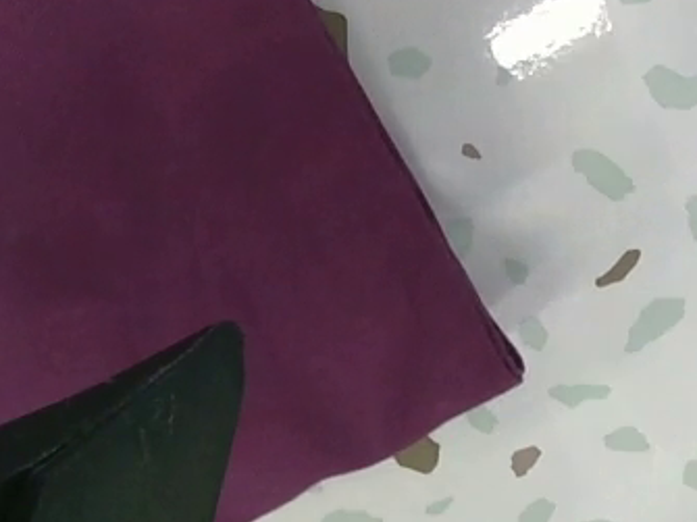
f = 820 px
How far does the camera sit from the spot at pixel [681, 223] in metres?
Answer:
about 0.204m
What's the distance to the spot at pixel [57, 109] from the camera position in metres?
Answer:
about 0.177m
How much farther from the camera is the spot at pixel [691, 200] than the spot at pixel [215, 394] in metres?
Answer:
about 0.061m
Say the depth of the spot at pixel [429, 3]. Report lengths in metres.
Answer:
about 0.174m
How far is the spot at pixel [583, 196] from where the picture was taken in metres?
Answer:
about 0.198m
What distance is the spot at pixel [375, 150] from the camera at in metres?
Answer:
about 0.184m
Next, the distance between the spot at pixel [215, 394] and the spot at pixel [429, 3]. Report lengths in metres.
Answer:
about 0.093m
